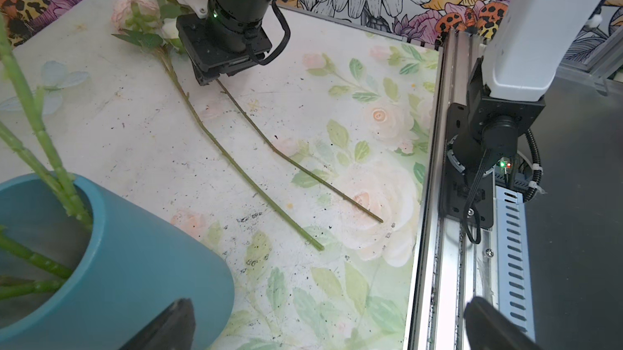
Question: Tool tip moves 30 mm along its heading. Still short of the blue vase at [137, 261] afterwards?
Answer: yes

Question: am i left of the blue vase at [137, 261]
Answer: no

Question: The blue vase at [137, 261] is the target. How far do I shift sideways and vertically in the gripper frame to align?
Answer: 102 mm to the left and 23 mm down

